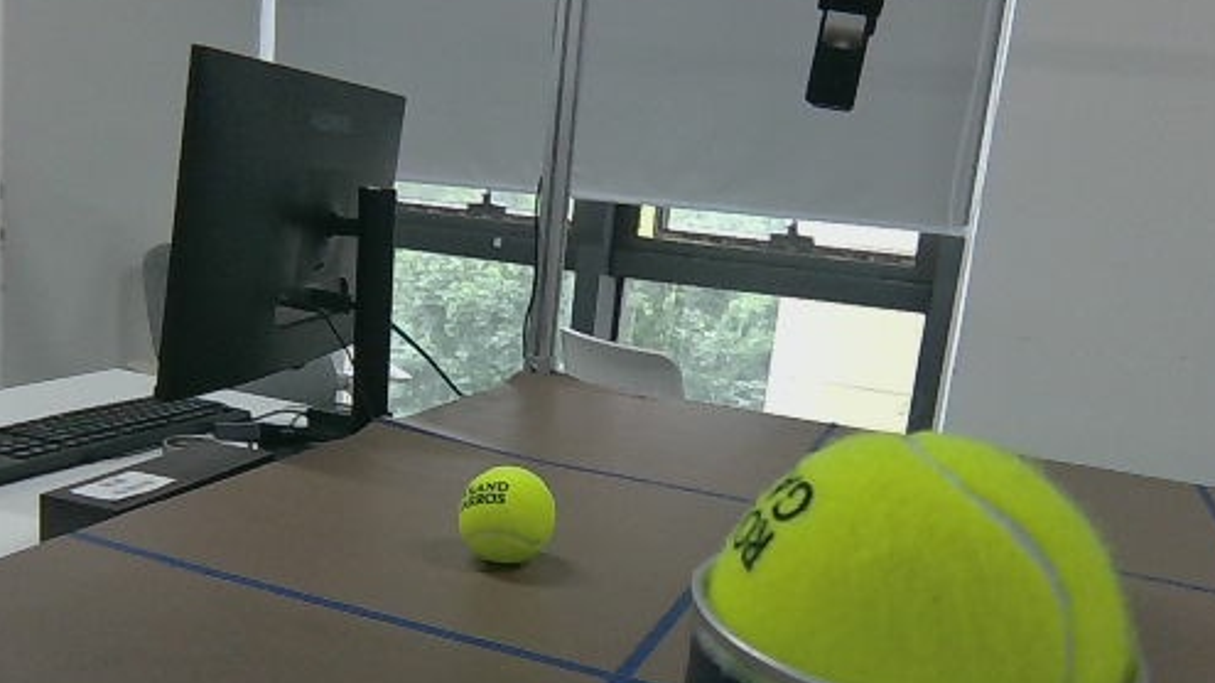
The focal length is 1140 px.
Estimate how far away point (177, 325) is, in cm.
100.5
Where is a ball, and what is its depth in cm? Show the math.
Location: (914, 568)
Endpoints: (739, 522), (1130, 620)
Size in the image = sqrt((1130 - 739)^2 + (620 - 522)^2) = 403 px
Actual size ≈ 6.3 cm
Depth = focal length * actual size / size in the image = 1140 * 6.3 / 403 = 17.8 cm
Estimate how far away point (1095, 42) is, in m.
2.218
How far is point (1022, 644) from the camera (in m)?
0.166
